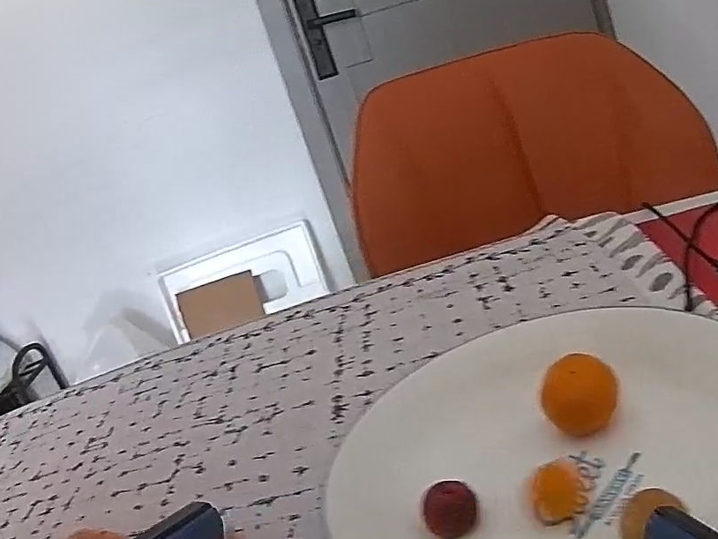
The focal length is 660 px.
[request] Tell me the width of the orange at <575, 395> in the real world. Answer in cm. Round it.
[reply] Looks like 4 cm.
[request] Straight-line distance, the orange at <575, 395> to the small red fruit at <447, 507> (cm)? Round it.
[reply] roughly 8 cm
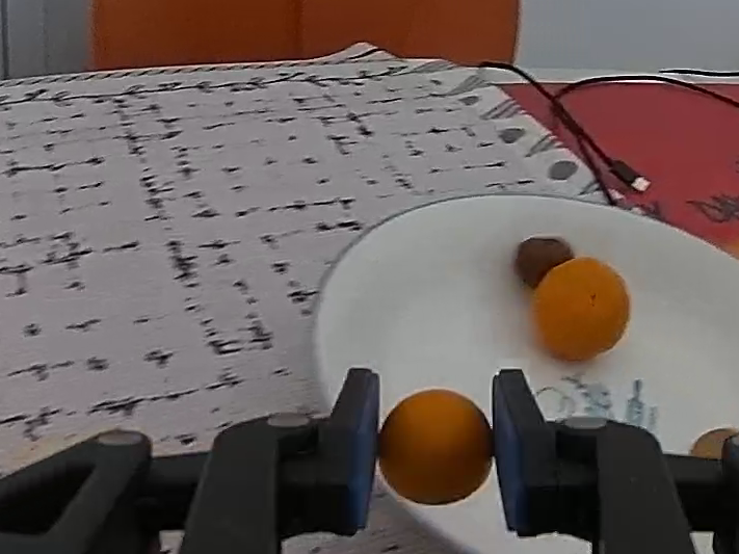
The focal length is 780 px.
[request] Tell me the width of the small orange at <582, 306> in the real world. Answer in cm. Round it.
[reply] Looks like 4 cm.
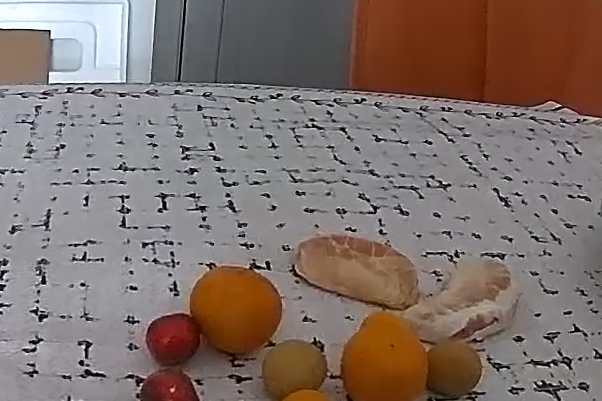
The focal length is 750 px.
[request] Tell me the width of the small orange fruit at <235, 306> in the real world. Answer in cm. Round it.
[reply] Looks like 4 cm.
